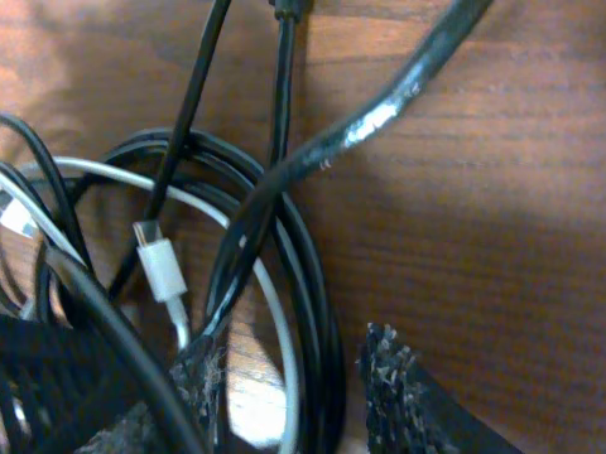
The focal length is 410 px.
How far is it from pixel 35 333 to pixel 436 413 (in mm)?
88

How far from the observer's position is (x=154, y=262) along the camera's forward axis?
11.9 cm

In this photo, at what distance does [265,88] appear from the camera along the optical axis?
117 millimetres

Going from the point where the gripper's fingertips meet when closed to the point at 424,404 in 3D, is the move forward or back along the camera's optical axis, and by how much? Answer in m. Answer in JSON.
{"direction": "back", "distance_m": 0.027}

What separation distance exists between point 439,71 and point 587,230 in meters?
0.047

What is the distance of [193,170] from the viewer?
124 mm

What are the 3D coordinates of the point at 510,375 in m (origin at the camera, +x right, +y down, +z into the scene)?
(0.043, 0.031, 0.087)

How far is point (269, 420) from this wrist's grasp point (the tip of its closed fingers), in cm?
2.1

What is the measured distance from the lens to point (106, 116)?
0.144m

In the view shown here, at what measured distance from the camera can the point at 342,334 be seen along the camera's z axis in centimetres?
10.2

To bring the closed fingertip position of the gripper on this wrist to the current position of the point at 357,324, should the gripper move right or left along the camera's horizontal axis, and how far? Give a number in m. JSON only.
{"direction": "right", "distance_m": 0.019}

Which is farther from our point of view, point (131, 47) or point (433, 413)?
point (131, 47)

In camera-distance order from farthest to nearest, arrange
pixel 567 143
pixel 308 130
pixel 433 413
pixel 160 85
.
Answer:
pixel 160 85
pixel 308 130
pixel 567 143
pixel 433 413

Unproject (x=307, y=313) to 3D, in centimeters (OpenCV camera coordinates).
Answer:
(0.1, 2.1, 10.1)

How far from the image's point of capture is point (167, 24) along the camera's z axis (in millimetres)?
135

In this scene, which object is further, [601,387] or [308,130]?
[308,130]

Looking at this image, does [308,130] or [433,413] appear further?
[308,130]

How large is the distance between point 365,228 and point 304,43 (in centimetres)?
5.5

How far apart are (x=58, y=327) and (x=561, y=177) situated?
4.75 inches

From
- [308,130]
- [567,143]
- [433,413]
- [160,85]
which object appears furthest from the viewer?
[160,85]

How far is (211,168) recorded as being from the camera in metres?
0.120

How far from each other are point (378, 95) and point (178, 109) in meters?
0.066

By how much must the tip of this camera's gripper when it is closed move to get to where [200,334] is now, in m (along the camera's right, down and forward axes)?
(-0.023, -0.005, 0.017)

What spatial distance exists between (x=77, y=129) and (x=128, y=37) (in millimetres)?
39

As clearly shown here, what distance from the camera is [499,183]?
9.1 cm

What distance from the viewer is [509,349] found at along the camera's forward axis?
0.288ft

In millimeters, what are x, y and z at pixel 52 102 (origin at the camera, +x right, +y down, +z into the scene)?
(-101, -50, 158)
